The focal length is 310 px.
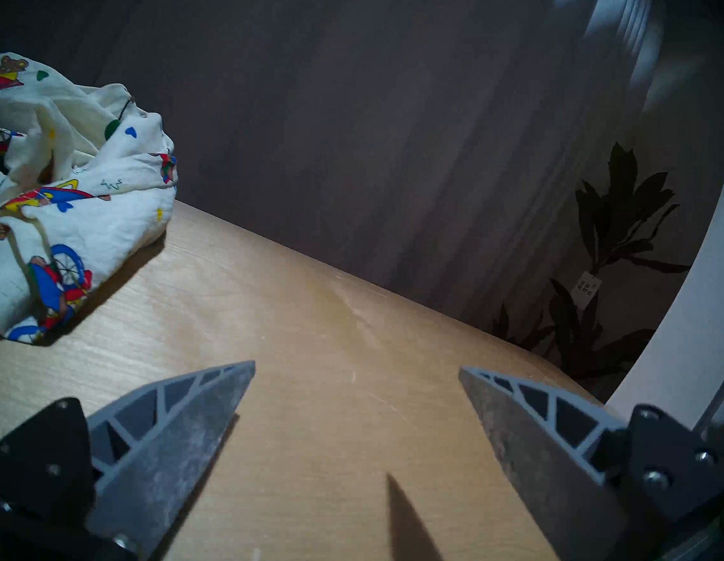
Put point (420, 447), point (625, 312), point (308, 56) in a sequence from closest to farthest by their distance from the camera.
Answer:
point (420, 447) → point (308, 56) → point (625, 312)

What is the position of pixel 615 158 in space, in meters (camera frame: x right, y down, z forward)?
(0.917, -0.441, 0.981)

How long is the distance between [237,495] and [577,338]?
127.5 cm

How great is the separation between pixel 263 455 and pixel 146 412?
0.219ft

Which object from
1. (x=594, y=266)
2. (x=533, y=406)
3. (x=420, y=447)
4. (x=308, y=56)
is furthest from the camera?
(x=594, y=266)

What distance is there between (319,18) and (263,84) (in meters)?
0.242

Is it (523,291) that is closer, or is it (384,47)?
(384,47)

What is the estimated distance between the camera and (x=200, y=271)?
0.765 ft

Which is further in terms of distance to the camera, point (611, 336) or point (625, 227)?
point (611, 336)

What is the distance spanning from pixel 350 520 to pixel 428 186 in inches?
40.10

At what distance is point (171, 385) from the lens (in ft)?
0.262

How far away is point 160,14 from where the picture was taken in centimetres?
59.8

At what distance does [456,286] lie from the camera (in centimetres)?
121.7

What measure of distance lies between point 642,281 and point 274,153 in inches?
58.95

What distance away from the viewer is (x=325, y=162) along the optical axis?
90.5 cm

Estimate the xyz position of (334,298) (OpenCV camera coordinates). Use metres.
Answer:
(-0.030, 0.020, 0.341)

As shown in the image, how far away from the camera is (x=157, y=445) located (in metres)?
0.063

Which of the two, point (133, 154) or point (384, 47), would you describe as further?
point (384, 47)

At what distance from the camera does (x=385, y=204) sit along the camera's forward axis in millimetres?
1006

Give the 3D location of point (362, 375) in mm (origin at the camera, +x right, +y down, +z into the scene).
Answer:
(1, 69, 224)

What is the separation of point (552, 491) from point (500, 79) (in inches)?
47.99

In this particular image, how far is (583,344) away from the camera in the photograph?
1055 millimetres

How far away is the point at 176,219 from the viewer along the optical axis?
0.303m
